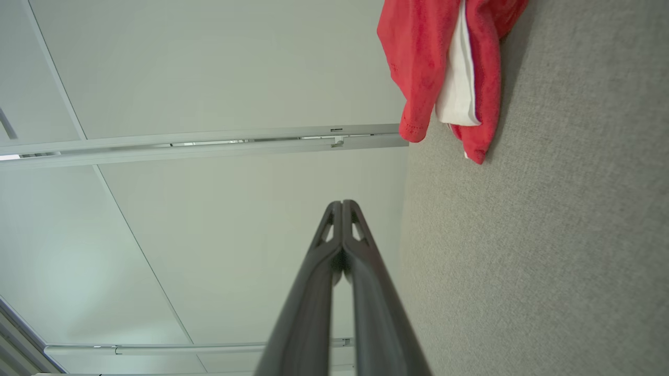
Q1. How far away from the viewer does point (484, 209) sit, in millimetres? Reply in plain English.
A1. Point (484, 209) has a depth from the camera of 207 mm.

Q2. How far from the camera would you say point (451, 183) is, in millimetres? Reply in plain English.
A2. The camera sees point (451, 183) at a depth of 257 mm.

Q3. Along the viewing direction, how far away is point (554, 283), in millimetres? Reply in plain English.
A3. The camera's distance to point (554, 283) comes out to 147 mm.

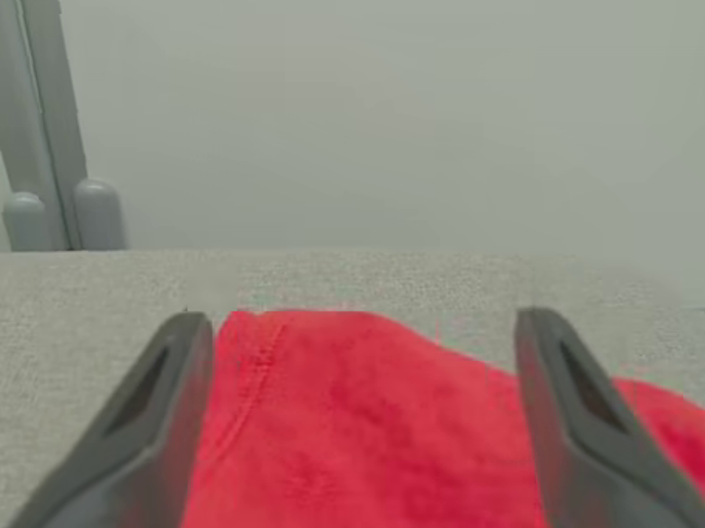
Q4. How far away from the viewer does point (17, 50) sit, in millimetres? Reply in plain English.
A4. Point (17, 50) has a depth from the camera of 595 mm.

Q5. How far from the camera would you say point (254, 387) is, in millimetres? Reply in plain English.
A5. The camera sees point (254, 387) at a depth of 241 mm.

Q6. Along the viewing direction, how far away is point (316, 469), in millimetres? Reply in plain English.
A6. The camera's distance to point (316, 469) comes out to 213 mm.

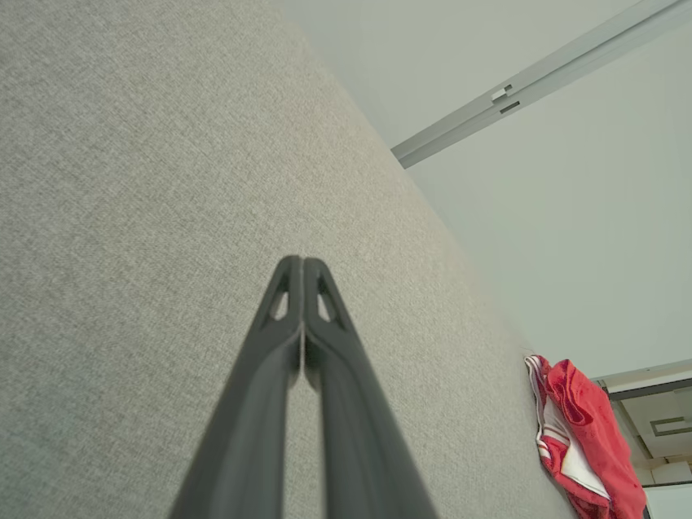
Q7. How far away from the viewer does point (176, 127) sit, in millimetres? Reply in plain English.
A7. Point (176, 127) has a depth from the camera of 194 mm.

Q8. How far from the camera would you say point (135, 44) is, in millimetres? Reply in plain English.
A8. The camera sees point (135, 44) at a depth of 191 mm.

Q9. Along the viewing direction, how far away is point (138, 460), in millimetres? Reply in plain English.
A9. The camera's distance to point (138, 460) comes out to 140 mm.

